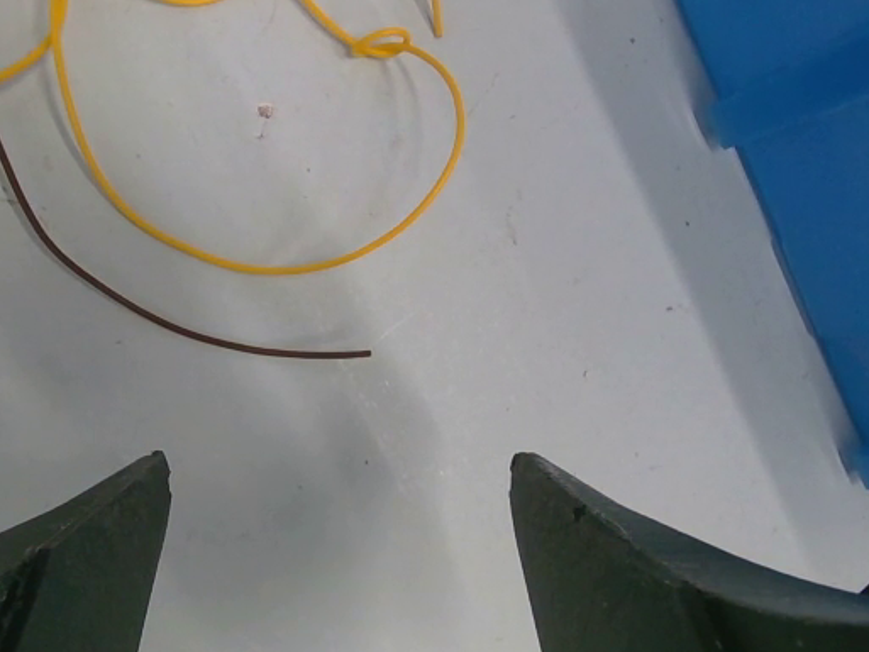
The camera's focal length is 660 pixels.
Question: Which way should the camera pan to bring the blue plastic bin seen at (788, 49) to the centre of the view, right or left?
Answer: Right

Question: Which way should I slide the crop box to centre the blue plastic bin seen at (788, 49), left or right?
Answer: Right

